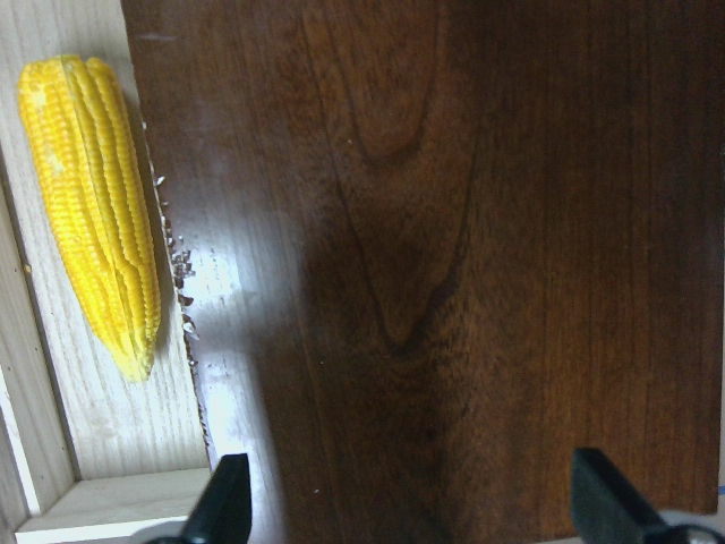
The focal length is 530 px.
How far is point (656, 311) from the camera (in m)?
0.254
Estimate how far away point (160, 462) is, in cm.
35.3
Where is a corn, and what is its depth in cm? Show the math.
Location: (74, 116)
Endpoints: (58, 57), (144, 379)
Size in the image = sqrt((144 - 58)**2 + (379 - 57)**2) = 333 px
Real size ~ 18.0 cm
Depth = focal length * real size / size in the image = 530 * 18.0 / 333 = 28.6 cm
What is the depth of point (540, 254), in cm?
24.5
